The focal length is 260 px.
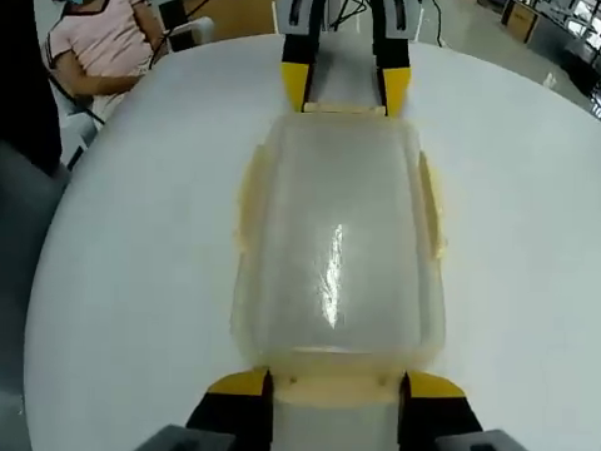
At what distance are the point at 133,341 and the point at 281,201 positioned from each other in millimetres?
132

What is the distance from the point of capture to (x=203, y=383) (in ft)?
0.394

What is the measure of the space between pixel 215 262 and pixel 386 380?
11.4 cm

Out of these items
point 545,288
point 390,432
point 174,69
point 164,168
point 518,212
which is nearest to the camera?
point 390,432

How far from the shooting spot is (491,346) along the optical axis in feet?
0.368

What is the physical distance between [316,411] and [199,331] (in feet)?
0.252

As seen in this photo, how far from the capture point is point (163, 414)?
4.38 inches

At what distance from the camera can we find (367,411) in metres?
0.102

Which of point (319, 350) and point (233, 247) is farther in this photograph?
point (233, 247)

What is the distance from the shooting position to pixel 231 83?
248 mm

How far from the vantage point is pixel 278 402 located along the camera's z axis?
0.106 m

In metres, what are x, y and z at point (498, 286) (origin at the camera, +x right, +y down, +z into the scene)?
(0.124, 0.037, 0.128)

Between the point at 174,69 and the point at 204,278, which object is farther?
the point at 174,69

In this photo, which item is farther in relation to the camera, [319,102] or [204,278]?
[319,102]

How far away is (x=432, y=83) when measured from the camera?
22.9cm

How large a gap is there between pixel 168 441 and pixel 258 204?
13.0 centimetres

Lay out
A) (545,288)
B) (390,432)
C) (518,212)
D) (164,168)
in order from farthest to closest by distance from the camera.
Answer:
(164,168) → (518,212) → (545,288) → (390,432)

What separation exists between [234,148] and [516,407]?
0.269m

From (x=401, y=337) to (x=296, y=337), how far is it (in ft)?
0.167

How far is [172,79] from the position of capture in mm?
278

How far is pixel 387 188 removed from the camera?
0.155 m

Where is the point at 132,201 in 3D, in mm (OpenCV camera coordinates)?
(-139, -22, 185)

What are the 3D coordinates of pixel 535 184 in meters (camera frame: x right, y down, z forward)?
(0.203, -0.041, 0.162)
